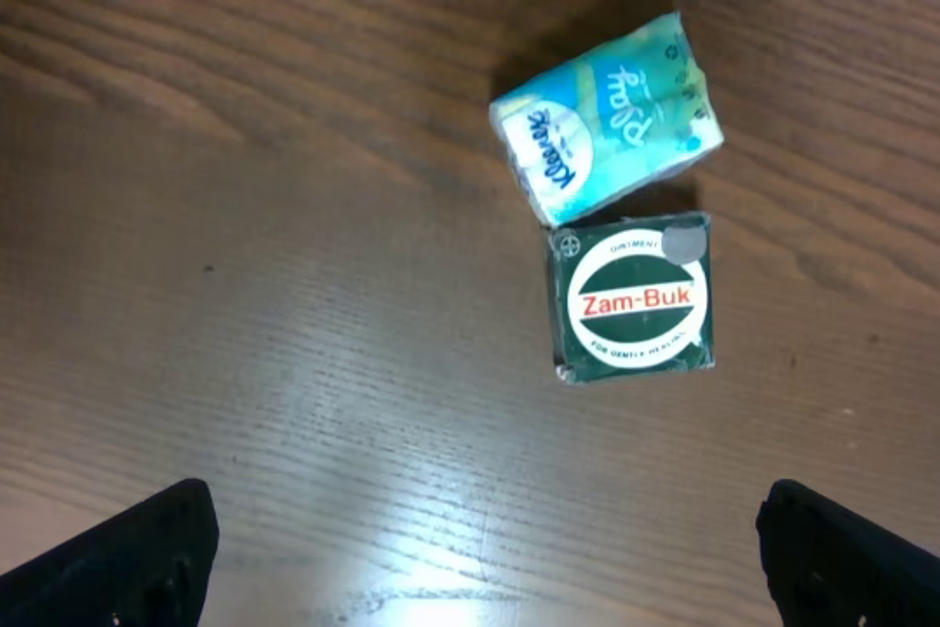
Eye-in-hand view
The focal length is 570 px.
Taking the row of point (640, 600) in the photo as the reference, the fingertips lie above it.
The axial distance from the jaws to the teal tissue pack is 14.1 cm.
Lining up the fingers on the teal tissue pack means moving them 4.5 cm right and 4.4 cm up.
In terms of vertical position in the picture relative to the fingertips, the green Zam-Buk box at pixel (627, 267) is further up.
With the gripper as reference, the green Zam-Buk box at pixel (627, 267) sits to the right.
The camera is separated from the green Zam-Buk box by 22.2 cm.
